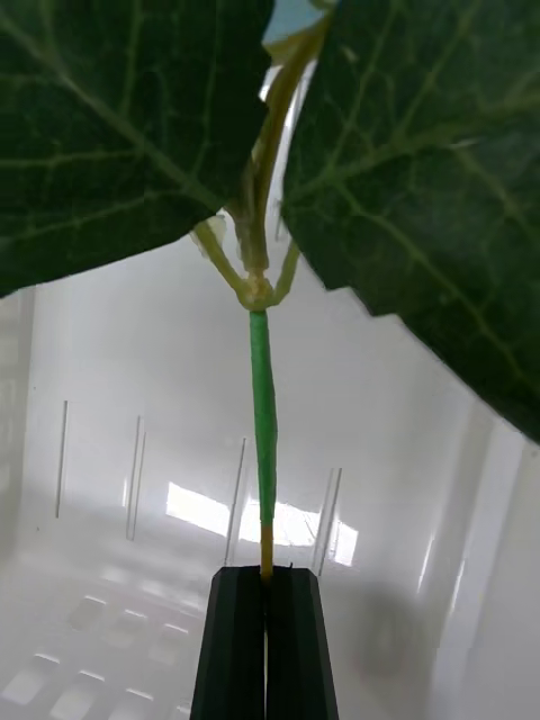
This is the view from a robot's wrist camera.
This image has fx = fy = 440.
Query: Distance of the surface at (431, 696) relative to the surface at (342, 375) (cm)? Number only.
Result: 18.3
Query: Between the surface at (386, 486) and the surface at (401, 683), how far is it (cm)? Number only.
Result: 11.5
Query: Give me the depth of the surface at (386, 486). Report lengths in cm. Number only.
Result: 22.5
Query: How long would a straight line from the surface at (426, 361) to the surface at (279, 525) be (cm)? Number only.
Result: 11.9
